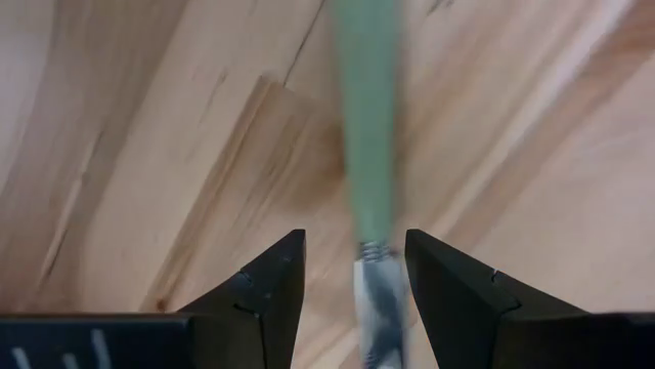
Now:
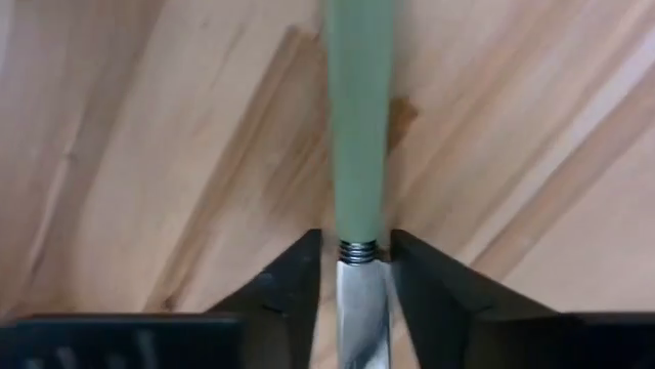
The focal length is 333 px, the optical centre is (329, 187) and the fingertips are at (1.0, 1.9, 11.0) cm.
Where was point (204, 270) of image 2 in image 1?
[192, 274]
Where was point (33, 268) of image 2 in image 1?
[46, 273]
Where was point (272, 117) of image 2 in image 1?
[249, 145]
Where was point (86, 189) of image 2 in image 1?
[95, 204]
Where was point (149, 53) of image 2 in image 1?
[150, 97]
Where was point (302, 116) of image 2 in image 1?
[273, 144]
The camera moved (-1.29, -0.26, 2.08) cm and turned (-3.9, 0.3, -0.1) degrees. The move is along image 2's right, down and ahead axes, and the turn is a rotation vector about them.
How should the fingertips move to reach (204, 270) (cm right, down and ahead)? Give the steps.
Same point in image 1: (192, 274)
Lens distortion: small
With the camera's turn undone = (192, 274) rotated by (3.9, -0.3, 0.1) degrees = (192, 250)
Parallax in y = 250 - 270 = -20 px
Pixels from centre = 250 - 187 = 63 px
Depth = (focal length × move down - pixels from centre × move ahead) / parallax = (333 × (-0.26) - 63 × 2.08) / (-20) = (-86.58 - 131.04) / (-20) = -217.62 / (-20) = 10.9 cm
Right of the camera = (x - centre x) × depth / focal length = (204 - 329) × 10.9 / 333 = -4.1 cm
Down from the camera = (y - centre y) × depth / focal length = (270 - 187) × 10.9 / 333 = 2.7 cm
Offset = (right, down, depth) - fingertips = (-4.1, 2.7, 10.9) - (1.0, 1.9, 11.0) = (-5.1, 0.8, -0.1) cm
Between the fingers? no
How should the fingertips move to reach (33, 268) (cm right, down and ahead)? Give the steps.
Same point in image 1: (46, 273)
Lens distortion: small
With the camera's turn undone = (46, 273) rotated by (3.9, -0.3, 0.1) degrees = (47, 249)
Parallax in y = 249 - 268 = -19 px
Pixels from centre = 249 - 187 = 62 px
Depth = (focal length × move down - pixels from centre × move ahead) / parallax = (333 × (-0.26) - 62 × 2.08) / (-19) = (-86.58 - 128.96) / (-19) = -215.54 / (-19) = 11.3 cm
Right of the camera ≈ -10.2 cm
Down from the camera ≈ 2.8 cm
Offset = (right, down, depth) - fingertips = (-10.2, 2.8, 11.3) - (1.0, 1.9, 11.0) = (-11.2, 0.9, 0.3) cm
Between the fingers? no
